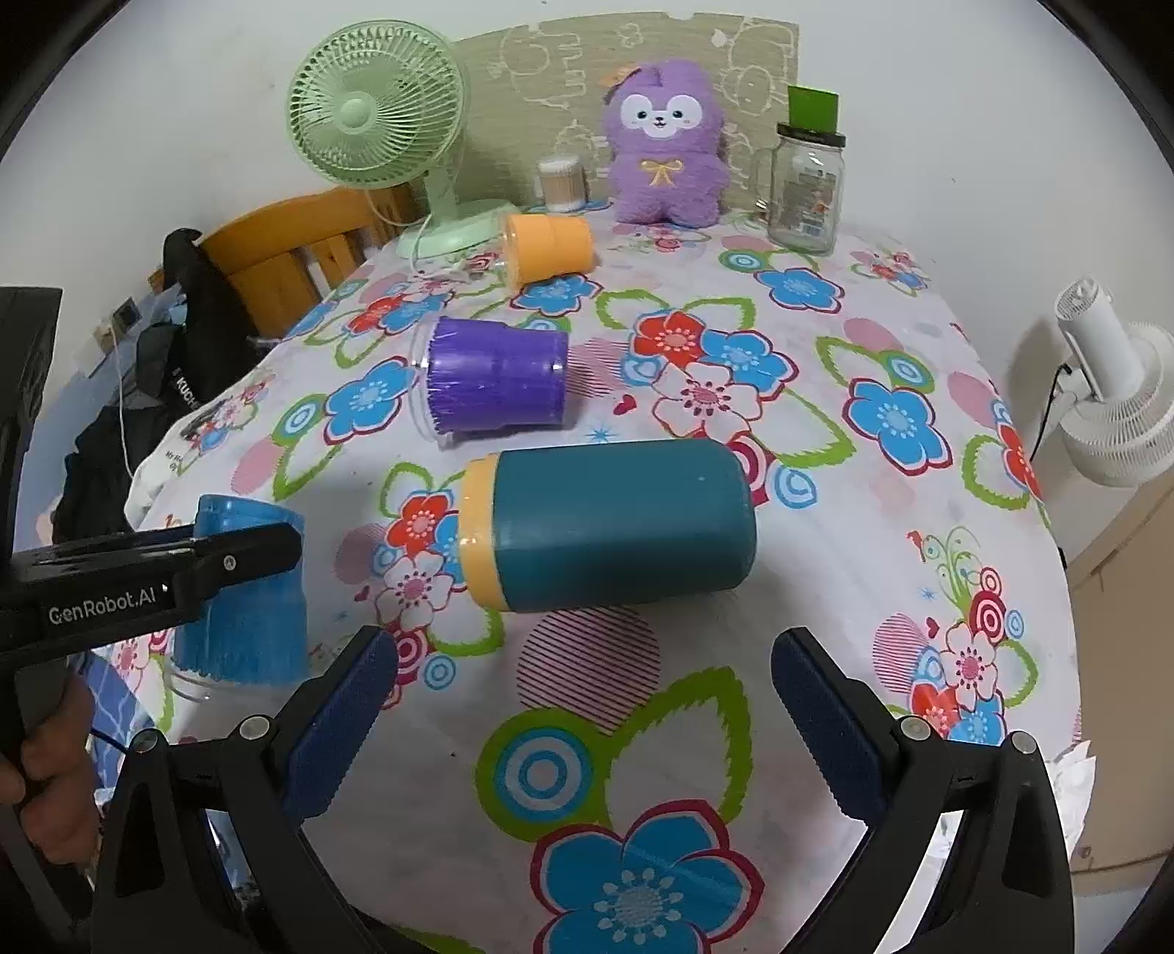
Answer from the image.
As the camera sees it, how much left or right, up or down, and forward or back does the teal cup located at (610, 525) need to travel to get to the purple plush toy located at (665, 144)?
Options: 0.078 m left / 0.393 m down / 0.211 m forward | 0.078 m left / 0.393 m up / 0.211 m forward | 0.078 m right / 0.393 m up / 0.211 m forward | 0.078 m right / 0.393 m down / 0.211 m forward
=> 0.078 m right / 0.393 m up / 0.211 m forward
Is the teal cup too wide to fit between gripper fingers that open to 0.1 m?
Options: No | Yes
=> No
